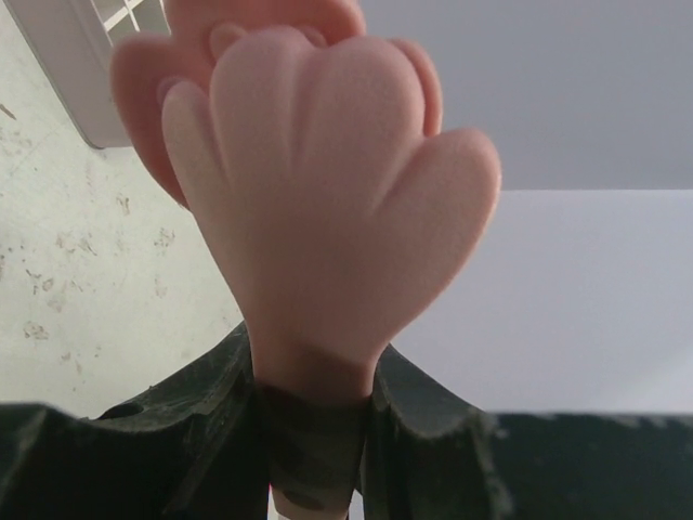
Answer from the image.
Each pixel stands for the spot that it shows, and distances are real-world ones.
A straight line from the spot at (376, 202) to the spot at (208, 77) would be 4.0 cm long.
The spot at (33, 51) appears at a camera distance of 29.6 cm.
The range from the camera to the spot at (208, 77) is 8.5 cm.
